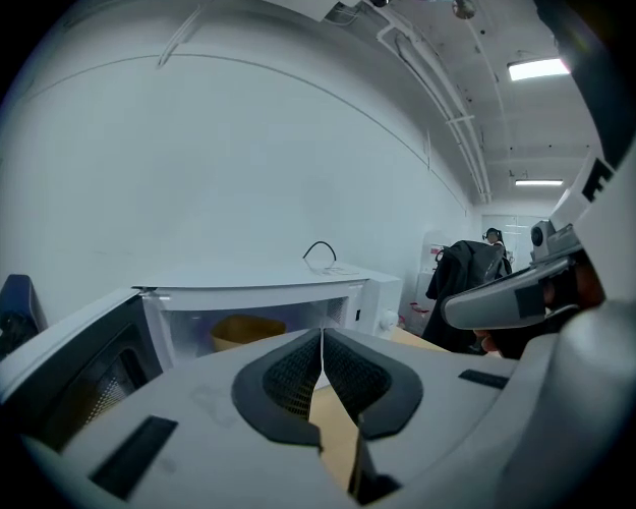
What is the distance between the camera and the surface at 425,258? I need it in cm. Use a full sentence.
The z-distance from the camera to the surface at 425,258 is 148.1 cm.

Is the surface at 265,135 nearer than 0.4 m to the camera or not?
no

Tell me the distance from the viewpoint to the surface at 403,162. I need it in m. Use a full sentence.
The distance between the lens and the surface at 403,162 is 1.200 m.

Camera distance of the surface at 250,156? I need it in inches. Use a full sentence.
The surface at 250,156 appears at a camera distance of 24.0 in.

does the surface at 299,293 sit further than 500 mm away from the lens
no

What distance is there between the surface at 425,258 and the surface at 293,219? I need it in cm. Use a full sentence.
The actual distance between the surface at 425,258 and the surface at 293,219 is close to 150.3 cm.

